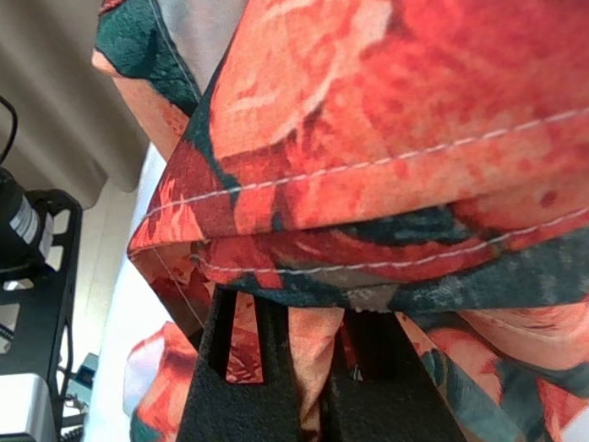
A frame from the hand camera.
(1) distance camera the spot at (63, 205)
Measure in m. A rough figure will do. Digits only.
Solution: 0.58
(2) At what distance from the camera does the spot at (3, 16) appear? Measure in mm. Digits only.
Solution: 1101
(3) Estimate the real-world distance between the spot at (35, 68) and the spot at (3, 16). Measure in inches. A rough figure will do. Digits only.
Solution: 6
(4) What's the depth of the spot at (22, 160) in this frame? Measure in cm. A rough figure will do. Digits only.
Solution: 140
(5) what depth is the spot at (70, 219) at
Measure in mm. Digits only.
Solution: 588
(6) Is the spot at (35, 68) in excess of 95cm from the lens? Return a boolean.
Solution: True
